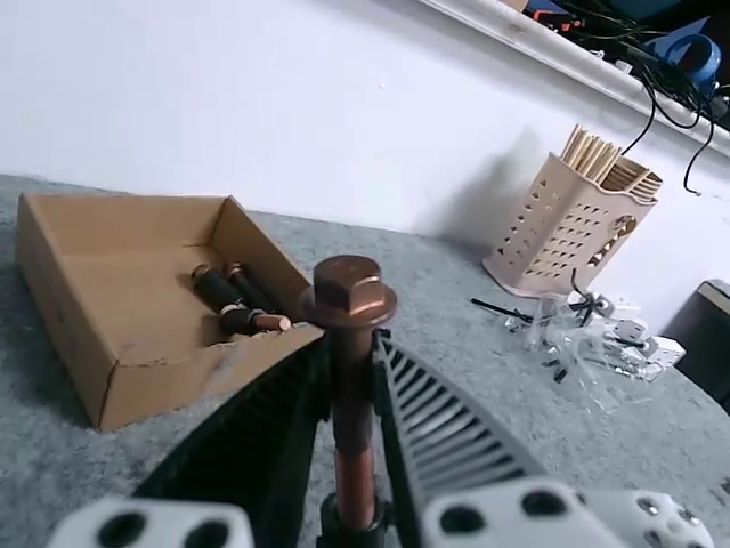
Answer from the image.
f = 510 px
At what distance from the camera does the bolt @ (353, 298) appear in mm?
108 mm
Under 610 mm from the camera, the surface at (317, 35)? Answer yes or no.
yes
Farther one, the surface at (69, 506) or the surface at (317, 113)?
the surface at (317, 113)
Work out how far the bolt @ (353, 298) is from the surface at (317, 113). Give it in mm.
421 mm
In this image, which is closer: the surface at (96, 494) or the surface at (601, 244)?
the surface at (96, 494)
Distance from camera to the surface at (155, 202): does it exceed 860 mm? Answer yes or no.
no
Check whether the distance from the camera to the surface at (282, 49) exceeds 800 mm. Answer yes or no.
no
